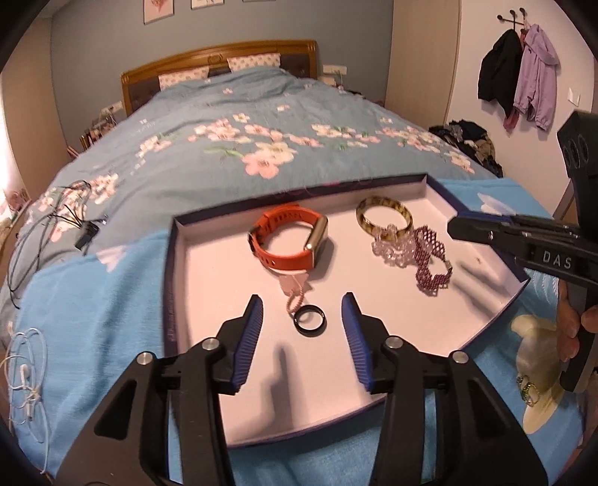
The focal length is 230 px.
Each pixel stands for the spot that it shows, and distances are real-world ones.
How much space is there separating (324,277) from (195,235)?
126 mm

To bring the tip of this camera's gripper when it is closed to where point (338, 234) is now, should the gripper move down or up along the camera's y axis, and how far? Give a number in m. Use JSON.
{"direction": "up", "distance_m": 0.041}

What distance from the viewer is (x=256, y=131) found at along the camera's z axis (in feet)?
2.013

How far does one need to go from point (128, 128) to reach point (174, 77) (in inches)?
34.51

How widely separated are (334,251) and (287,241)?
0.143ft

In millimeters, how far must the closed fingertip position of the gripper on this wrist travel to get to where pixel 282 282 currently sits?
45

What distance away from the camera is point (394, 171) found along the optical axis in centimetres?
47.0

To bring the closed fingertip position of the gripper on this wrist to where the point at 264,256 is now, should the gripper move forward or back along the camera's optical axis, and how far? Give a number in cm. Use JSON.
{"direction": "forward", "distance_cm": 4.6}

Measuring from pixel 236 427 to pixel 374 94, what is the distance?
9.174 feet

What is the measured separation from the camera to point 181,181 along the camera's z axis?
1.233 ft

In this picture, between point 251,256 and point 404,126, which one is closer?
point 251,256

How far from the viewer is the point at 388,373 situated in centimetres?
6.5

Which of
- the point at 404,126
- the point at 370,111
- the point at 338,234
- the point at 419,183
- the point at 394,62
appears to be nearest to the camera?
the point at 338,234

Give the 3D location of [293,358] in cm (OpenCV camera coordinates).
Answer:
(-0.5, 7.6, 13.6)

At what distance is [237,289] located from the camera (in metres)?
0.172

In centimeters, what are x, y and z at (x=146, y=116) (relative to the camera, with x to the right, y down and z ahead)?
(-92.6, -74.5, 99.3)

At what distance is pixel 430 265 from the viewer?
19.1cm

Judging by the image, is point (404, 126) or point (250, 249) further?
point (404, 126)

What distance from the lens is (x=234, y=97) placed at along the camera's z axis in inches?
42.49

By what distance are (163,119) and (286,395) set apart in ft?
3.391

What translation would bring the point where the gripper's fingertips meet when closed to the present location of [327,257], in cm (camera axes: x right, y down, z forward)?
(2.3, -2.1, 6.7)

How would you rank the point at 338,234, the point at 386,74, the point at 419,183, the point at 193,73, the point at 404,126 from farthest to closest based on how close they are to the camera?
the point at 386,74 → the point at 193,73 → the point at 404,126 → the point at 419,183 → the point at 338,234

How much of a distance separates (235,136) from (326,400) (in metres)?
0.572

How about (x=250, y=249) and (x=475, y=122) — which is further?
(x=475, y=122)

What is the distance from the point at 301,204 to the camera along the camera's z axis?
0.225 meters

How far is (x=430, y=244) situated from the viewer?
19.1 centimetres

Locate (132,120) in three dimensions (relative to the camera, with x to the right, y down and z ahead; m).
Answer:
(-1.035, -0.739, 0.980)
